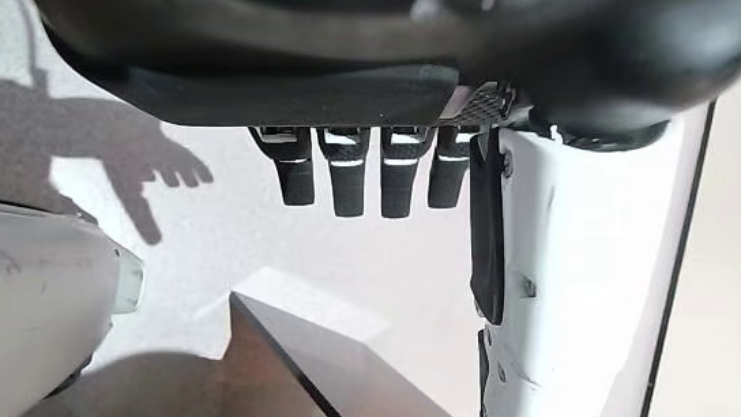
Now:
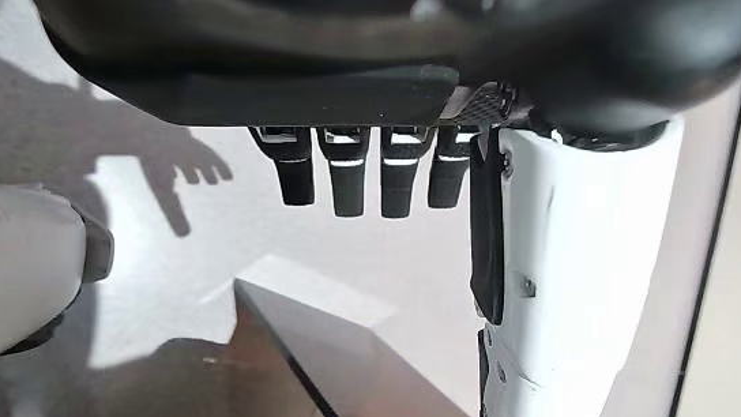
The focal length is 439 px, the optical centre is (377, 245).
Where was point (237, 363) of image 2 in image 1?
[231, 380]
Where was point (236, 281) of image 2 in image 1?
[232, 294]
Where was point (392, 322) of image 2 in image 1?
[387, 336]
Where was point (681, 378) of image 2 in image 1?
[651, 389]
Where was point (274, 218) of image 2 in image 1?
[271, 231]
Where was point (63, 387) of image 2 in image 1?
[44, 408]
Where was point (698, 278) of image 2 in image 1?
[666, 293]
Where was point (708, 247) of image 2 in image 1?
[676, 263]
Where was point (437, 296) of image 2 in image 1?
[428, 310]
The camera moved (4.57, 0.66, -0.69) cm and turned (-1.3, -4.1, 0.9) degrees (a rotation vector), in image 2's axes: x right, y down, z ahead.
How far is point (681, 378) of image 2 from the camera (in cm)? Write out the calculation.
Match in image 1: (651, 389)
Lens distortion: small
Corrected for the turn = (651, 389) rotated by (1.3, 4.1, -0.9) degrees = (697, 380)
Parallax in x = 697 − 681 = 16 px
Pixels from centre = 697 − 377 = 320 px
Depth = (focal length × move right − pixels from centre × move ahead) / parallax = (439 × 4.57 − 320 × (-0.69)) / 16 = (2006.23 − (-220.8)) / 16 = 2227.03 / 16 = 139.2 cm
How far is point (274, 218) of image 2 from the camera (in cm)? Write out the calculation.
Match in image 1: (271, 231)
Lens distortion: small
Corrected for the turn = (271, 231) rotated by (1.3, 4.1, -0.9) degrees = (303, 223)
Parallax in x = 303 − 274 = 29 px
Pixels from centre = 303 − 377 = -74 px
Depth = (focal length × move right − pixels from centre × move ahead) / parallax = (439 × 4.57 − (-74) × (-0.69)) / 29 = (2006.23 − 51.06) / 29 = 1955.17 / 29 = 67.4 cm
